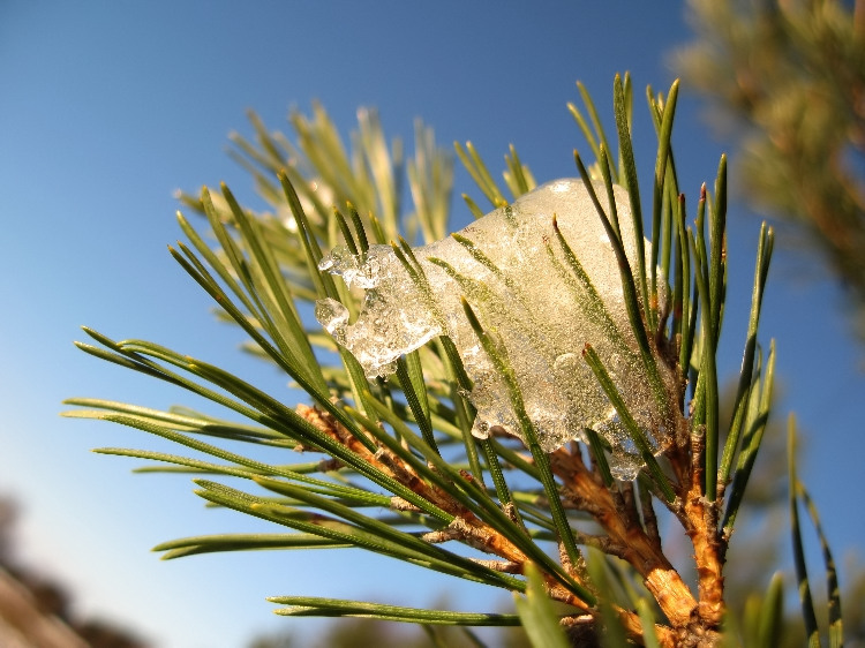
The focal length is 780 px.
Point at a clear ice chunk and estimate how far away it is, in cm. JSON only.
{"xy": [516, 317], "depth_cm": 9.7}
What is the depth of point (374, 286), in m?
0.10
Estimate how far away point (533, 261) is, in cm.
10.3
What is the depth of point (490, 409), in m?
0.10
